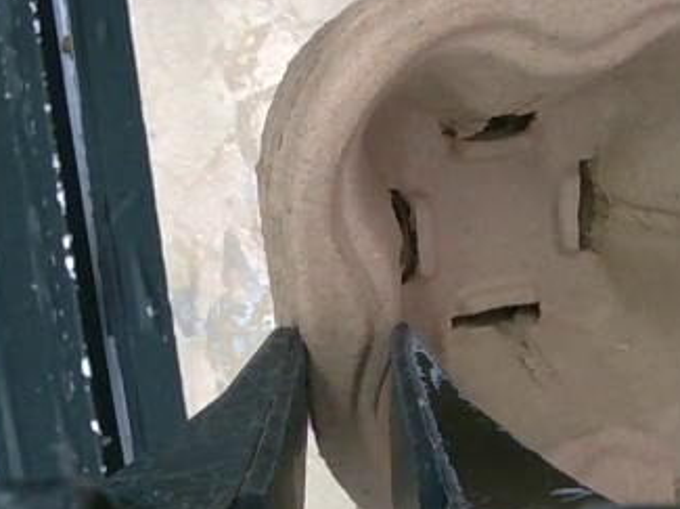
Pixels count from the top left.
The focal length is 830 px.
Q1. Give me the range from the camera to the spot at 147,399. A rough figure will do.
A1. approx. 32 centimeters

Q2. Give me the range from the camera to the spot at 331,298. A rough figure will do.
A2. approx. 13 centimeters

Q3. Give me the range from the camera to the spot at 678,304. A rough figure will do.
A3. approx. 17 centimeters

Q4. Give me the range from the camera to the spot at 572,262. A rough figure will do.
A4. approx. 19 centimeters

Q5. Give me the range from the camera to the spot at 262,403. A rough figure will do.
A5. approx. 11 centimeters

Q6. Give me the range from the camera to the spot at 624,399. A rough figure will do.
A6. approx. 18 centimeters

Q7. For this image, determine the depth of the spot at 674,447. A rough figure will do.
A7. approx. 17 centimeters

